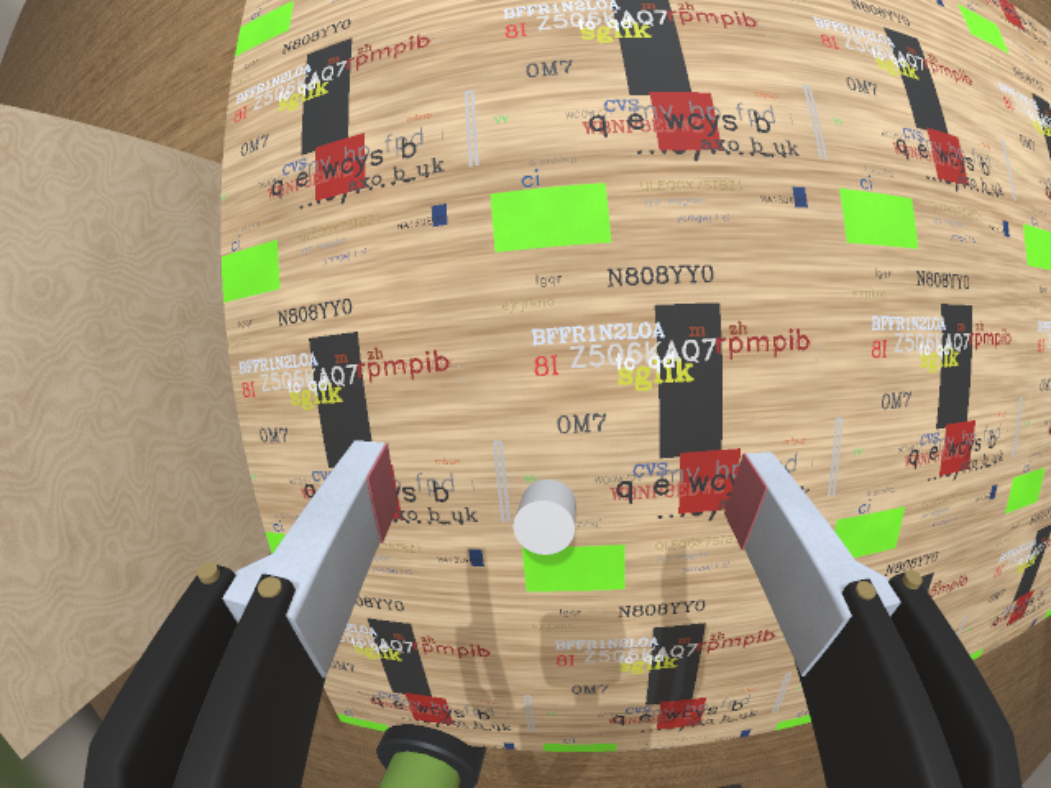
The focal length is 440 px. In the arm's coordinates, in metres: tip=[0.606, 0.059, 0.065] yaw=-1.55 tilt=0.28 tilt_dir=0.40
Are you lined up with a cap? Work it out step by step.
Cap: pixel (546, 517)
Where the gripper would land: (575, 406)
Error right in the picture ≈ -0.011 m
Error up in the picture ≈ -0.048 m
Picture right, in the arm's axes = (cos(yaw), sin(yaw)) = (cos(-1.55), sin(-1.55)) = (0.021, -1.000)
Picture up, in the arm's axes = (-sin(yaw), cos(yaw)) = (1.000, 0.021)
Move = error right × picture right + error up × picture up = -0.011 × (0.021, -1.000) + (-0.048) × (1.000, 0.021) = (-0.048, 0.010) m
Target = tip + move = (0.606, 0.059) + (-0.048, 0.010) = (0.558, 0.069) m
Distance to move = √((-0.048)² + 0.010²) = 0.049 m
Lined up (within 0.02 m)? 0.049 ≥ 0.02, so no
